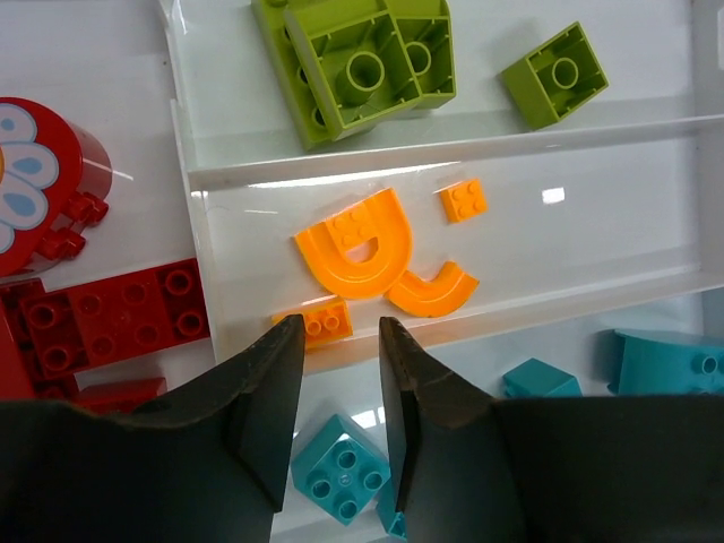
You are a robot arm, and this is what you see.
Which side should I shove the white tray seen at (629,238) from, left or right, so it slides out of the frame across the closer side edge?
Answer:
left
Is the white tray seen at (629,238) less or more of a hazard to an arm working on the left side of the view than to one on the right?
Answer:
less
